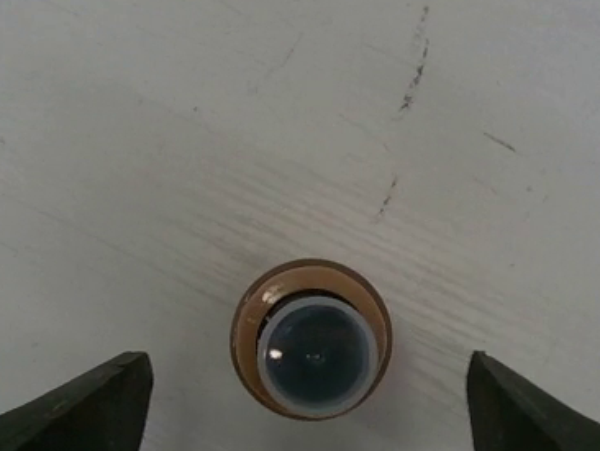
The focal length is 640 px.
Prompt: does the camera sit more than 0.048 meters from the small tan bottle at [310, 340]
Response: Yes

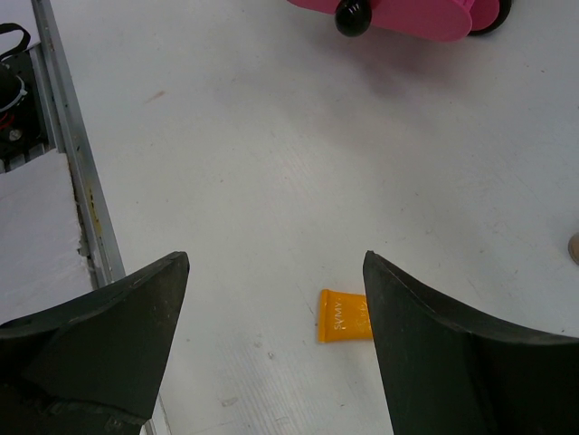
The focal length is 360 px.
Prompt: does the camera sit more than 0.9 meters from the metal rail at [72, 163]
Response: No

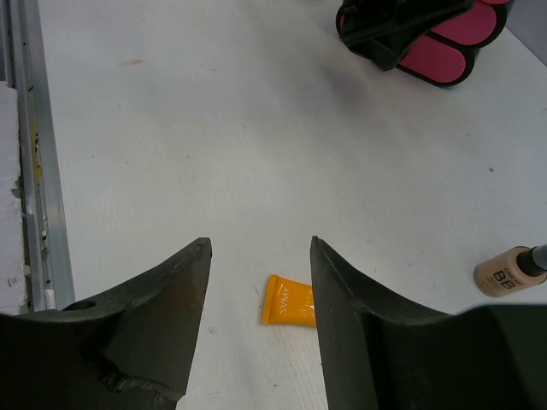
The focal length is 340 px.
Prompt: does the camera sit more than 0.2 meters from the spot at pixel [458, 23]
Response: Yes

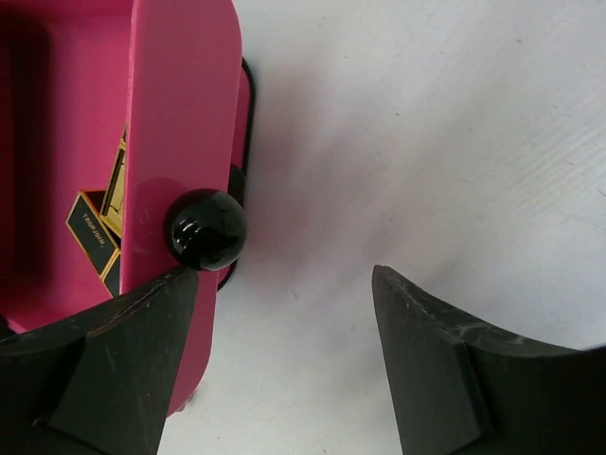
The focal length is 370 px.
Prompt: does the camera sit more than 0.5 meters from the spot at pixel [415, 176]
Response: No

